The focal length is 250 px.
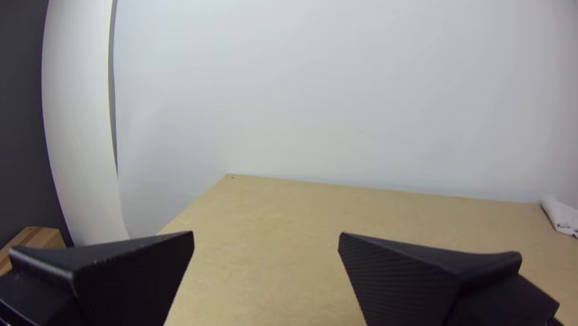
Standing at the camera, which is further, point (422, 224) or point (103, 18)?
point (103, 18)

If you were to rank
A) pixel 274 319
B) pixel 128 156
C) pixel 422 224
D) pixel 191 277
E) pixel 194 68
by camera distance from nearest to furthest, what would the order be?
pixel 274 319 → pixel 191 277 → pixel 422 224 → pixel 194 68 → pixel 128 156

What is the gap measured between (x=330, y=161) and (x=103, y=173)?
72.6 cm

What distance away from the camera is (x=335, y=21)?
18.82 inches

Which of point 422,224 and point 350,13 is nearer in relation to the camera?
point 422,224

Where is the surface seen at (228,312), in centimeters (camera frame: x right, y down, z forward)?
(-5.7, 14.8, 20.7)

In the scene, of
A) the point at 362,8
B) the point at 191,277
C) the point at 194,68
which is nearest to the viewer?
the point at 191,277

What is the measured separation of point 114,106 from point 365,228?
73.8 centimetres

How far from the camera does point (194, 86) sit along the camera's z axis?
556mm

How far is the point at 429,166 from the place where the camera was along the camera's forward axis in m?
0.537

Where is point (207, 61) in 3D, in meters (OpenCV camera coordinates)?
(-0.191, -0.248, 0.535)

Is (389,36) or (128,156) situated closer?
(389,36)

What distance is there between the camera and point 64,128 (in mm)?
645

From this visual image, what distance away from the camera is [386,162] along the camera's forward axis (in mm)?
550

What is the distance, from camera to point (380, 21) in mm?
464

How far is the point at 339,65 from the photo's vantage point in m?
0.507

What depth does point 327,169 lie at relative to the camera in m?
0.572

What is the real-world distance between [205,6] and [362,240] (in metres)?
0.626

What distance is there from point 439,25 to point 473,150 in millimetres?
320

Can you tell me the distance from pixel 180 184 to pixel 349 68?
0.522m

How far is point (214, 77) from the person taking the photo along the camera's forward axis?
1.787ft

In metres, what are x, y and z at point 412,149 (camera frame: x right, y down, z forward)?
(0.294, -0.035, 0.534)

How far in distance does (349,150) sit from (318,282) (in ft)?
1.160
